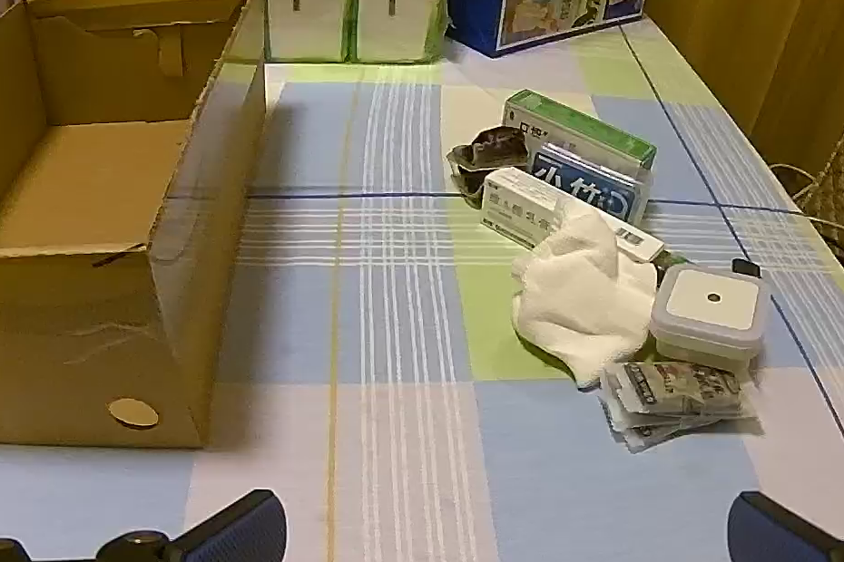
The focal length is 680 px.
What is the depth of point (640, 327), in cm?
38.4
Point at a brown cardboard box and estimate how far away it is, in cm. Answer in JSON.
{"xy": [19, 270], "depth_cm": 21.1}
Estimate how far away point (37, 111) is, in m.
0.455
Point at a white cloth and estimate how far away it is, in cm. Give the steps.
Pixel: (583, 303)
Endpoints: (533, 250), (639, 350)
Apparent size = √((639 − 533)² + (350 − 250)²) = 146 px
Real size ≈ 8.3 cm
Depth = focal length × real size ÷ apparent size = 680 × 8.3 ÷ 146 = 38.7 cm
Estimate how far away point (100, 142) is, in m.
0.475
